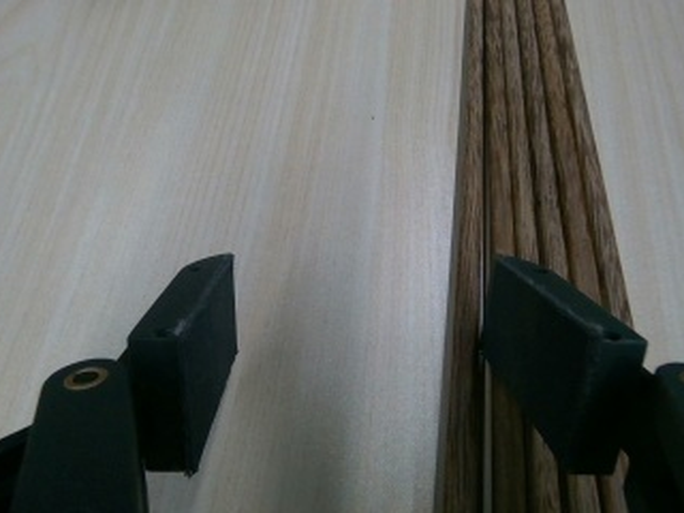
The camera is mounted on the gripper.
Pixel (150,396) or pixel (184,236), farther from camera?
Pixel (184,236).
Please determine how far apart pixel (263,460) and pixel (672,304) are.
10.7 centimetres.
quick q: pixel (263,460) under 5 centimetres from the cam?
Nope.
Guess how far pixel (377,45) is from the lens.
15.9 centimetres.
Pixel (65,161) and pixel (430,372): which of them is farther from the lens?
Pixel (65,161).
